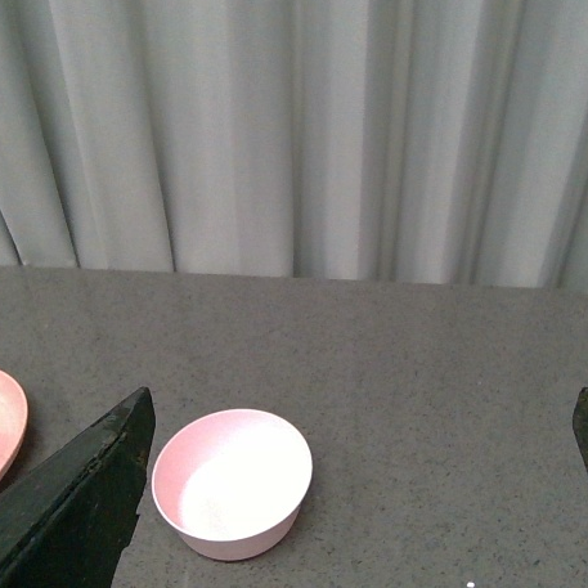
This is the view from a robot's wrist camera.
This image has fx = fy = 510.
**What about the bowl near <232, 472>, within 80 centimetres of the jaw tips? Answer yes or no.**
Yes

